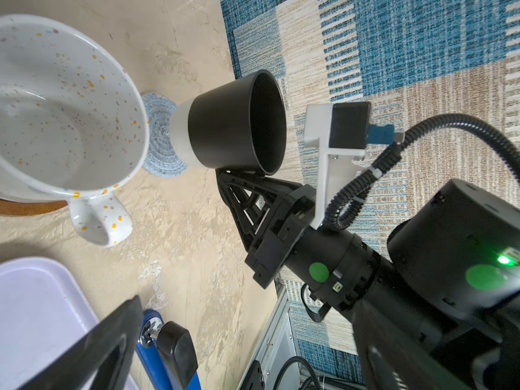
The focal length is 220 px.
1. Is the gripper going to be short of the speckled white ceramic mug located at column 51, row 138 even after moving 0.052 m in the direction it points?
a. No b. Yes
b
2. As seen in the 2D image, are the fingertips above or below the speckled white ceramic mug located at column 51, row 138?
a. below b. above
a
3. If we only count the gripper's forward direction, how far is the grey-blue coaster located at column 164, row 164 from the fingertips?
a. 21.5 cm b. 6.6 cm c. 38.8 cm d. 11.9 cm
a
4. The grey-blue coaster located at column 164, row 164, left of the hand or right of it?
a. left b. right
a
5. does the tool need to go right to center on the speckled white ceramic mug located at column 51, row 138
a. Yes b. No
b
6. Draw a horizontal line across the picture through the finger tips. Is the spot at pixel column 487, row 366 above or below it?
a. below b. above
a
